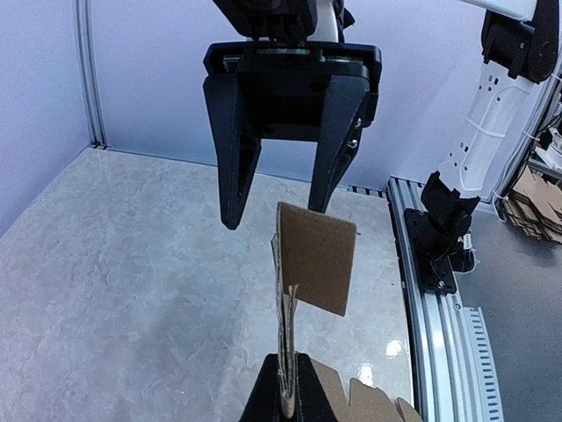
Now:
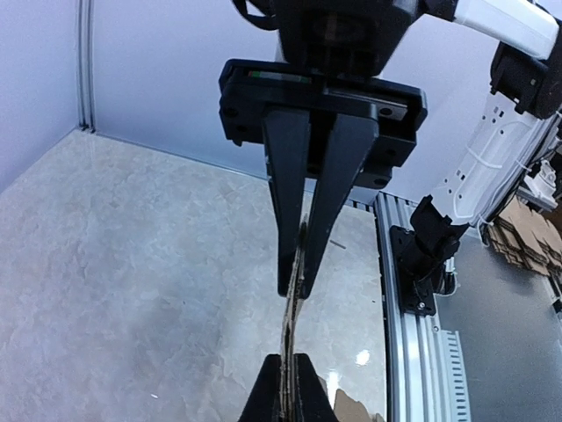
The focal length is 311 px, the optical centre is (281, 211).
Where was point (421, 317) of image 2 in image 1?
[442, 296]
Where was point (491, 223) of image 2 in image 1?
[506, 198]
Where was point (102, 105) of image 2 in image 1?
[111, 121]
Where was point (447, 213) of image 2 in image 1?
[454, 186]
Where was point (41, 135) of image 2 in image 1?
[55, 156]
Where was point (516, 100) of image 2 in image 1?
[509, 66]
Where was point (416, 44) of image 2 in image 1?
[408, 26]
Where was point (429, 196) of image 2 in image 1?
[437, 172]
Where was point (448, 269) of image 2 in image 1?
[466, 246]
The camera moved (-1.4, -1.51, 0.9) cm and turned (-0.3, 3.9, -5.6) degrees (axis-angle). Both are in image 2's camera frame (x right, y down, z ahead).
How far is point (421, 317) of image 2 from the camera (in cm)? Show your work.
In image 1: (442, 296)
Lens distortion: too large to triangulate
Depth ≈ 45.6 cm
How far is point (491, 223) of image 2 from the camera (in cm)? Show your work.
In image 1: (506, 198)
Lens distortion: too large to triangulate
Depth ≈ 67.1 cm
